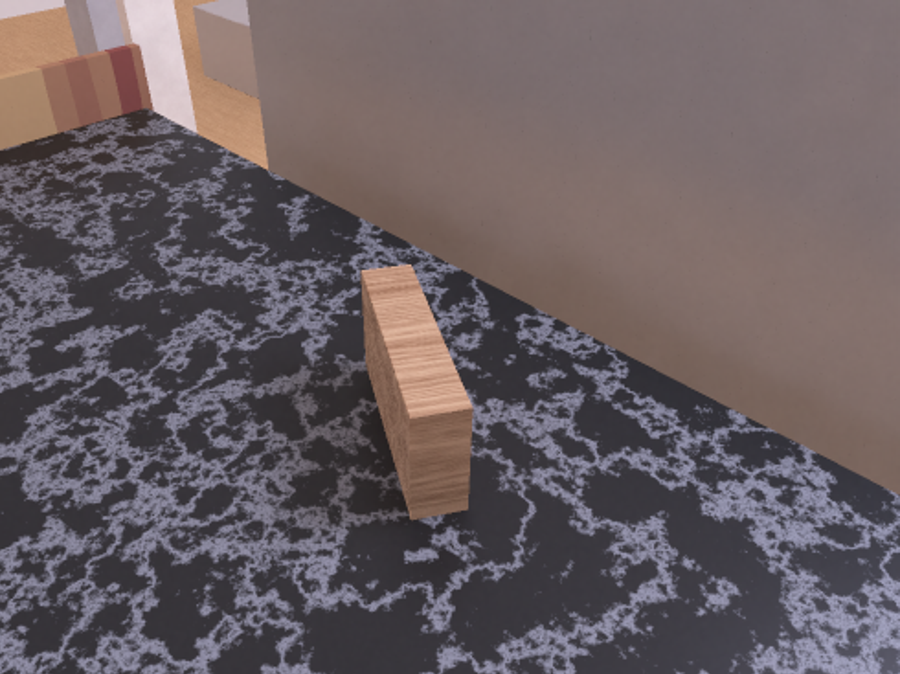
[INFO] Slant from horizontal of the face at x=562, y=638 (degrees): 0°
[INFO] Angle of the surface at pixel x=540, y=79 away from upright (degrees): 0°
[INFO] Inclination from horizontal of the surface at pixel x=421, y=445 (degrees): 90°
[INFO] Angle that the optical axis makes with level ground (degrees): 37°
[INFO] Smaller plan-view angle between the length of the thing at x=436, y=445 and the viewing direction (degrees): 16°
